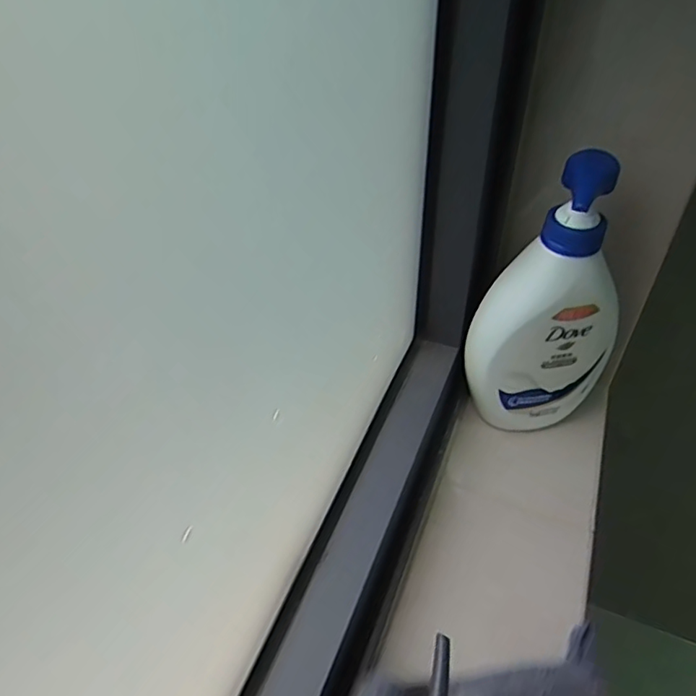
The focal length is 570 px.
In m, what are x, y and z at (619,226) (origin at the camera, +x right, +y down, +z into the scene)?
(0.183, -0.082, 0.381)

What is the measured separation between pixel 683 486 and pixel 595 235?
0.32 m

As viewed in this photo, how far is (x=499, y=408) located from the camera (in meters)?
0.41

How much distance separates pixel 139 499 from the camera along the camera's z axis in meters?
0.56

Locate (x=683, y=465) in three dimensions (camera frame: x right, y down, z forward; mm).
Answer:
(306, 107, 516)

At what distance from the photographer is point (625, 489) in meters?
0.55

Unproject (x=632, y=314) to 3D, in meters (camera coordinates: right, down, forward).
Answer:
(0.228, -0.027, 0.453)

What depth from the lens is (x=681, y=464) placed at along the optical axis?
0.52m

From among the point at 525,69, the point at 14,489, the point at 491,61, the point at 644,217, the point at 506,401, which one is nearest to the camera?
the point at 491,61

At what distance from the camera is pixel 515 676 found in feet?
1.00

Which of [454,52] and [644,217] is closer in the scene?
[454,52]

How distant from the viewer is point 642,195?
0.34 m

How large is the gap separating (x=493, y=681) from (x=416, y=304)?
0.24 metres

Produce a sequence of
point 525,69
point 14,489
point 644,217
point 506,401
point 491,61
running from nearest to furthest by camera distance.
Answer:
1. point 491,61
2. point 525,69
3. point 644,217
4. point 506,401
5. point 14,489

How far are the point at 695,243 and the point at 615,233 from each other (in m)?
0.05

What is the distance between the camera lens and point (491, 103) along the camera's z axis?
0.989 ft

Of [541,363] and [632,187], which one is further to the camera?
[541,363]

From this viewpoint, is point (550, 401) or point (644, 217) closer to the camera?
point (644, 217)

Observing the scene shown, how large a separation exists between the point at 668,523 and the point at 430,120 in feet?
1.51

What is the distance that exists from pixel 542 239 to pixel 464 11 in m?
0.14

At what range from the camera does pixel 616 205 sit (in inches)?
14.19

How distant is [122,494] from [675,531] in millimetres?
541

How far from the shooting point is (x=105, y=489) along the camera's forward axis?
0.56 m
